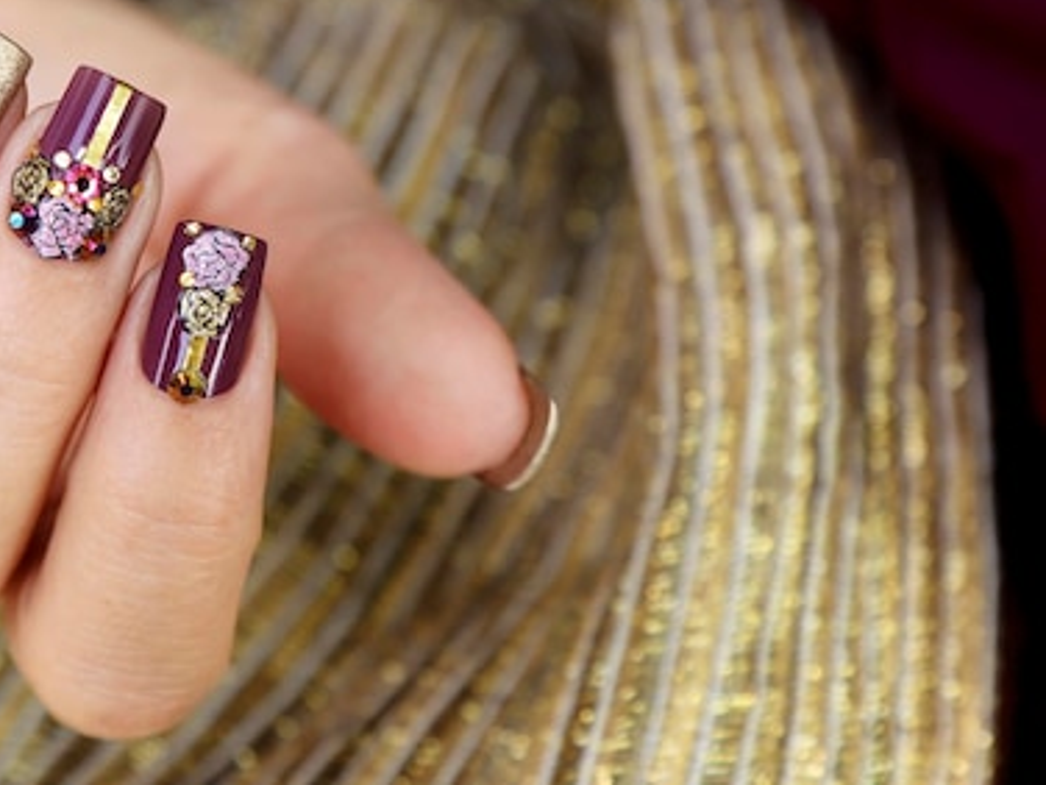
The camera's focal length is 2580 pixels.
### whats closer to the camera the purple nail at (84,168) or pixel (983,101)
It looks like the purple nail at (84,168) is nearer.

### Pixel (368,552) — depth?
Somewhere near 28.5 cm.

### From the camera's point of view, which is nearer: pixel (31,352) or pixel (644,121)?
Pixel (31,352), I think.

